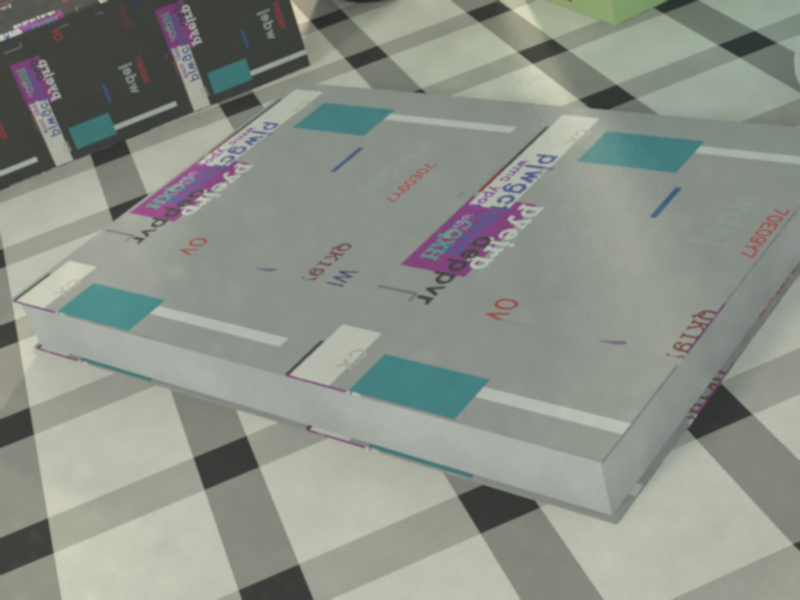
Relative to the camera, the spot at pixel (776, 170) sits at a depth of 39cm.
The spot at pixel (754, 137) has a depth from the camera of 40cm.
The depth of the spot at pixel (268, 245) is 42cm.
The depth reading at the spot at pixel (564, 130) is 44cm.
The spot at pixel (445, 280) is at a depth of 38cm.
